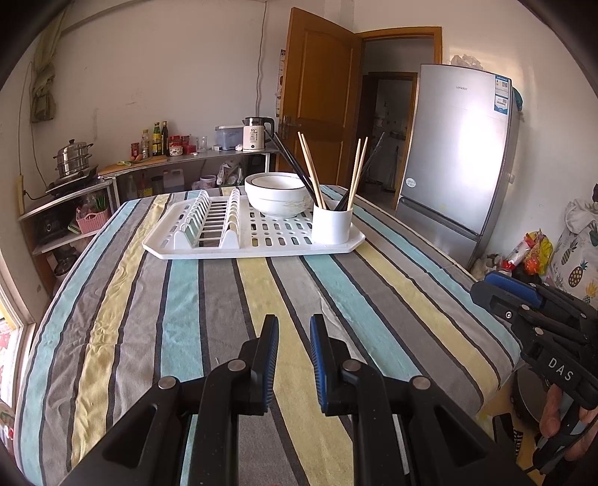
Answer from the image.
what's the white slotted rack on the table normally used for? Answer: It's used to hold washed dishes while they drain and dry.
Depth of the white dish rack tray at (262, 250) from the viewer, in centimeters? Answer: 36.4
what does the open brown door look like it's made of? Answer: It looks like it's made of wood.
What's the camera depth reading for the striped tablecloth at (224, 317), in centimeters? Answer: 25.2
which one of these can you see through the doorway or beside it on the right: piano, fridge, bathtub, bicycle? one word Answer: Fridge
